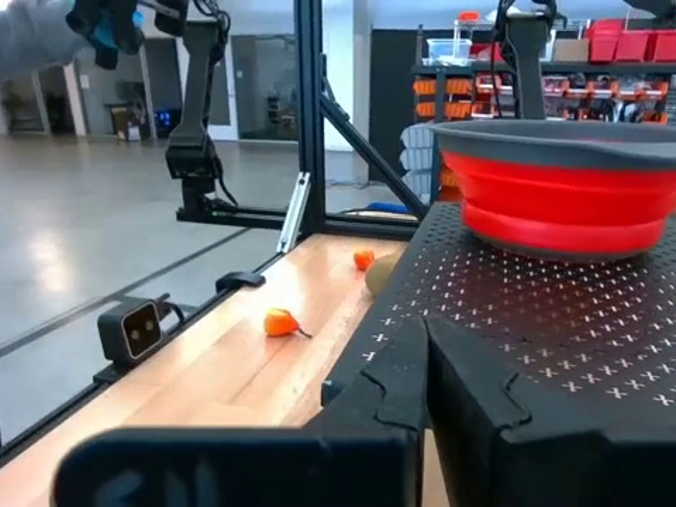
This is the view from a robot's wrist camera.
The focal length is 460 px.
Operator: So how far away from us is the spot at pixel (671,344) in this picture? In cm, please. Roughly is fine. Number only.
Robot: 20
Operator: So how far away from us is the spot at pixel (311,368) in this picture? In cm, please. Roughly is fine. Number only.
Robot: 52
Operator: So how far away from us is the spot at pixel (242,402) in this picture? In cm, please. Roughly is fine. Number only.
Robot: 47
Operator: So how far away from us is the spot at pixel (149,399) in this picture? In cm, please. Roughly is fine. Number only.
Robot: 48
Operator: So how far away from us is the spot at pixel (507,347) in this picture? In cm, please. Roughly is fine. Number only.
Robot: 21
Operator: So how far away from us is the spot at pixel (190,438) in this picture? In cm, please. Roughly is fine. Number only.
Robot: 3
